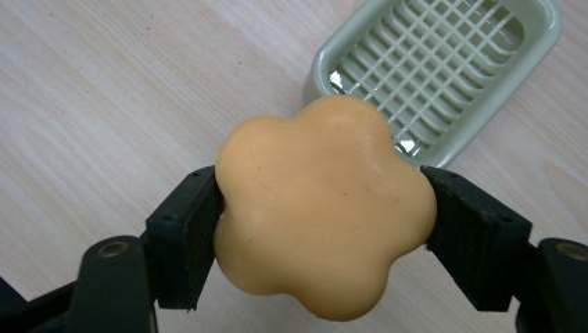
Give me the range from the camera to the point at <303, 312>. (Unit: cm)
16.8 centimeters.

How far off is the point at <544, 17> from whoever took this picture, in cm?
15.6 centimeters.

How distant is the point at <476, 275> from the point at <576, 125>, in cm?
18.0 centimeters.

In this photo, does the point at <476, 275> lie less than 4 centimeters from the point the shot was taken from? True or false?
False.

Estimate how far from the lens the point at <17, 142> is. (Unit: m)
0.169 meters.

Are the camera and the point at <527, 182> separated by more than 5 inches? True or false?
True.

